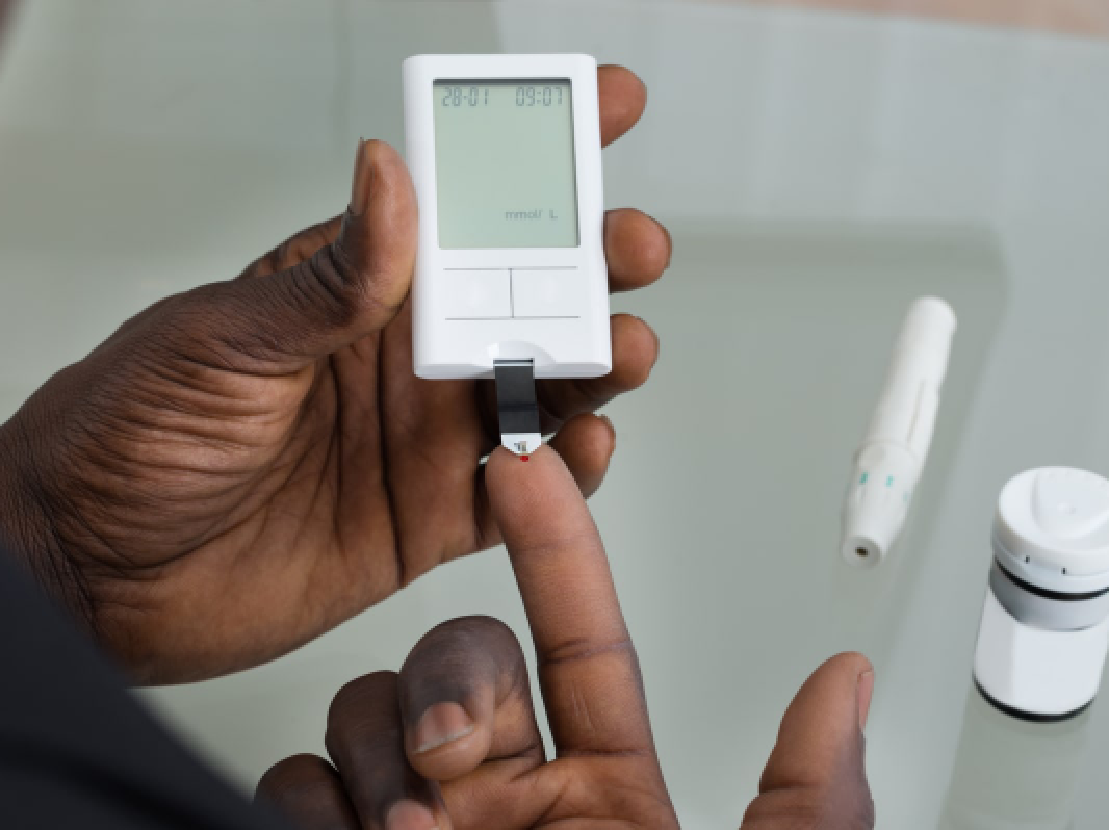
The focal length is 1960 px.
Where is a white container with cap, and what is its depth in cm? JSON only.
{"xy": [1053, 591], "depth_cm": 53.8}
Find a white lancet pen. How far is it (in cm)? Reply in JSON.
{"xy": [897, 435], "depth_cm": 62.1}
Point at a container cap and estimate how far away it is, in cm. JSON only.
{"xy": [1066, 529], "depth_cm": 53.6}
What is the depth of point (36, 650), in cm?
33.5
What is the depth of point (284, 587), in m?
0.603
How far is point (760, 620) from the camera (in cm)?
61.5
